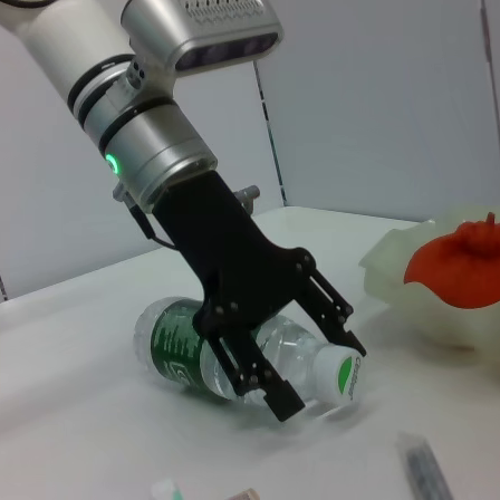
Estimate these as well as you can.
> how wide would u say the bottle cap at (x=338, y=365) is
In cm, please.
2.6 centimeters
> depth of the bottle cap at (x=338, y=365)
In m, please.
0.376 meters
